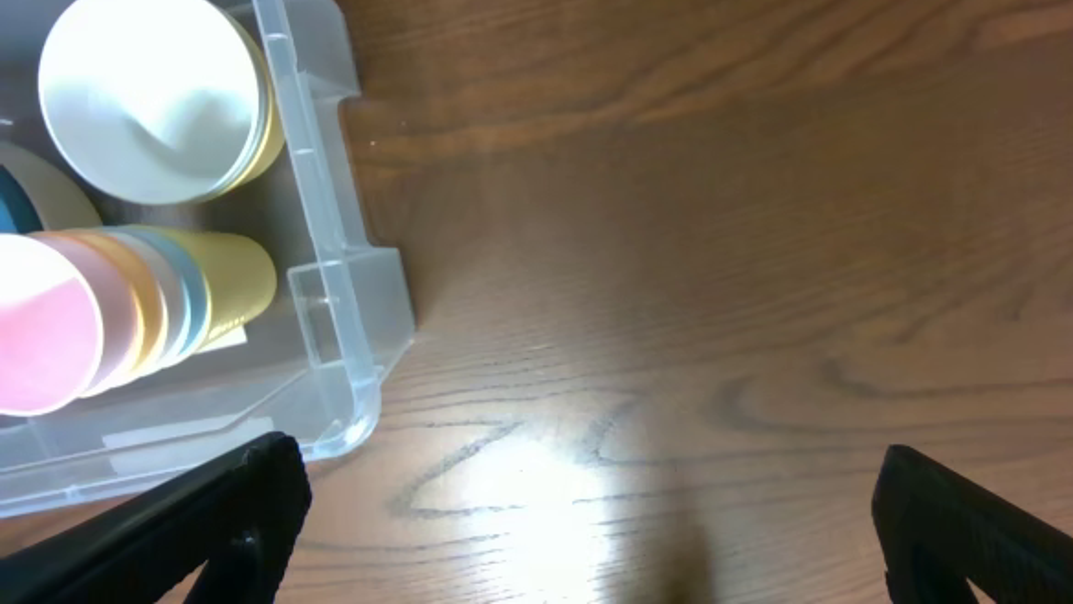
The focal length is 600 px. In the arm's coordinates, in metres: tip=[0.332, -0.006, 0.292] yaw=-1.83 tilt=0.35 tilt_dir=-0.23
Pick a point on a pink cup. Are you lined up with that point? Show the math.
Pink cup: pixel (50, 316)
Going straight down, the gripper lands at: (589, 288)
Offset right in the picture: about -0.220 m
Offset up in the picture: about 0.004 m
Picture right, in the arm's axes = (cos(yaw), sin(yaw)) = (cos(-1.83), sin(-1.83)) = (-0.256, -0.967)
Picture up, in the arm's axes = (-sin(yaw), cos(yaw)) = (0.967, -0.256)
Move = offset right * picture right + offset up * picture up = -0.220 * (-0.256, -0.967) + 0.004 * (0.967, -0.256) = (0.060, 0.212) m
Goal = tip + move = (0.332, -0.006) + (0.060, 0.212) = (0.392, 0.206) m
Distance to move = sqrt(0.060^2 + 0.212^2) = 0.220 m
Lined up (within 0.02 m)? 0.220 >= 0.02, so no
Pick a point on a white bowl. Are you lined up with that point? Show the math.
White bowl: pixel (153, 83)
Going straight down, the gripper lands at: (589, 288)
Offset right in the picture: about -0.255 m
Offset up in the picture: about 0.124 m
Picture right, in the arm's axes = (cos(yaw), sin(yaw)) = (cos(-1.83), sin(-1.83)) = (-0.256, -0.967)
Picture up, in the arm's axes = (-sin(yaw), cos(yaw)) = (0.967, -0.256)
Move = offset right * picture right + offset up * picture up = -0.255 * (-0.256, -0.967) + 0.124 * (0.967, -0.256) = (0.185, 0.215) m
Goal = tip + move = (0.332, -0.006) + (0.185, 0.215) = (0.517, 0.209) m
Distance to move = sqrt(0.185^2 + 0.215^2) = 0.284 m
Lined up (within 0.02 m)? 0.284 >= 0.02, so no
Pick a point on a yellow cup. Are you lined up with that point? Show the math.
Yellow cup: pixel (230, 256)
Going straight down, the gripper lands at: (589, 288)
Offset right in the picture: about -0.210 m
Offset up in the picture: about 0.024 m
Picture right, in the arm's axes = (cos(yaw), sin(yaw)) = (cos(-1.83), sin(-1.83)) = (-0.256, -0.967)
Picture up, in the arm's axes = (-sin(yaw), cos(yaw)) = (0.967, -0.256)
Move = offset right * picture right + offset up * picture up = -0.210 * (-0.256, -0.967) + 0.024 * (0.967, -0.256) = (0.077, 0.197) m
Goal = tip + move = (0.332, -0.006) + (0.077, 0.197) = (0.409, 0.191) m
Distance to move = sqrt(0.077^2 + 0.197^2) = 0.212 m
Lined up (within 0.02 m)? 0.212 >= 0.02, so no
